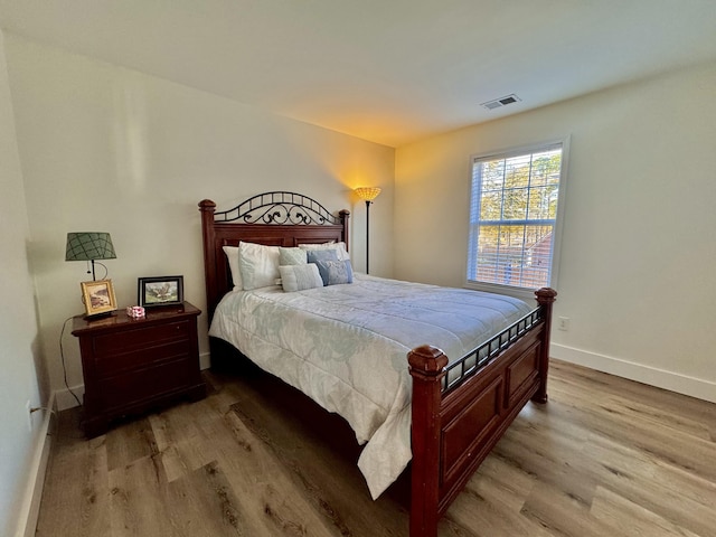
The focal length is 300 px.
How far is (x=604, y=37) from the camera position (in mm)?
1938

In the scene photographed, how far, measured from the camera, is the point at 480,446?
1546 mm

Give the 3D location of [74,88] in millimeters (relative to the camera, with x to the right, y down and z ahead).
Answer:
(-1993, -1262, 2129)

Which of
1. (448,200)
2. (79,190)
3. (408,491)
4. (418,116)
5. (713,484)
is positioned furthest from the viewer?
(448,200)

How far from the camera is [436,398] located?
1118mm

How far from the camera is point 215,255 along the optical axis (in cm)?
276

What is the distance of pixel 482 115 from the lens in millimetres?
3221

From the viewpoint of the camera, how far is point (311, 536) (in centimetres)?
128

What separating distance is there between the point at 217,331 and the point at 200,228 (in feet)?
3.08

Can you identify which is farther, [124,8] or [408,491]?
[124,8]

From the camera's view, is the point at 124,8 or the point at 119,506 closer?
the point at 119,506

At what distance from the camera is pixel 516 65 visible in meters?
2.26

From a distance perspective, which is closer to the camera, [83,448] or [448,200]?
[83,448]

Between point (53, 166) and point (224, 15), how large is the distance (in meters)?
1.55

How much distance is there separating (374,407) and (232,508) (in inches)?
33.2

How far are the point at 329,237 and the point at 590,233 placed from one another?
264 centimetres

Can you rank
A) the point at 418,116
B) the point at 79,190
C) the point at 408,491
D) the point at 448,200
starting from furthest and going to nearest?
the point at 448,200, the point at 418,116, the point at 79,190, the point at 408,491

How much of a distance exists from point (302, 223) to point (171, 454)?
2384 mm

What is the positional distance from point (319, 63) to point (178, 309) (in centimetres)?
212

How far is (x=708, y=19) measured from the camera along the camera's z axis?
1.78m

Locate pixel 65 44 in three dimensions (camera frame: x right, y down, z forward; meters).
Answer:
(-1.95, -1.49, 2.02)

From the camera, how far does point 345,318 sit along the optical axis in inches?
69.3

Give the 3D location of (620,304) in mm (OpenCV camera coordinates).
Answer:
(2344, 325, 2707)
